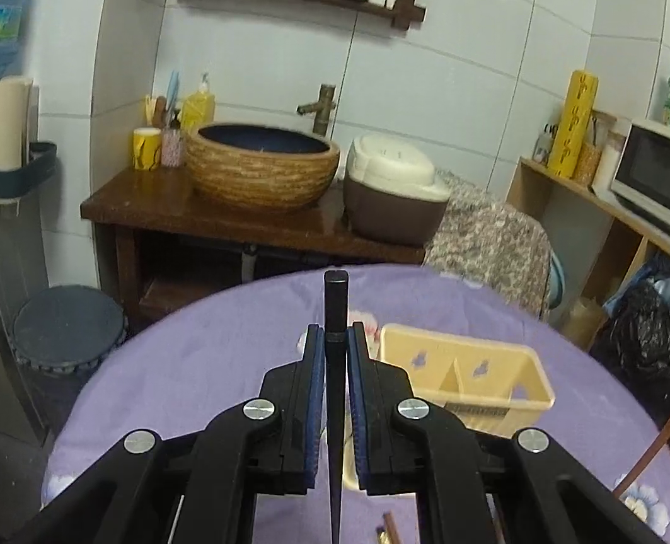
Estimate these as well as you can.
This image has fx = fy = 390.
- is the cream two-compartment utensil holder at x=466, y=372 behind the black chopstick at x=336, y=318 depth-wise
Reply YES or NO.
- YES
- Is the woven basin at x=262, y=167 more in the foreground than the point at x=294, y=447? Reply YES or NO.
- NO
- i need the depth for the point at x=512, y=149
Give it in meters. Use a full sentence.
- The range from the camera to the point at x=512, y=149 is 1.238 m.
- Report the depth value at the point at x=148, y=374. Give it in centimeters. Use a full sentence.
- The z-distance from the camera to the point at x=148, y=374 is 38.8 cm.
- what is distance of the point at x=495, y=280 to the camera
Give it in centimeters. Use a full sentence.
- The point at x=495, y=280 lies at roughly 90.3 cm from the camera.
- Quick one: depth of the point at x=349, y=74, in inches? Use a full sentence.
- The estimated depth of the point at x=349, y=74 from the camera is 41.9 in.
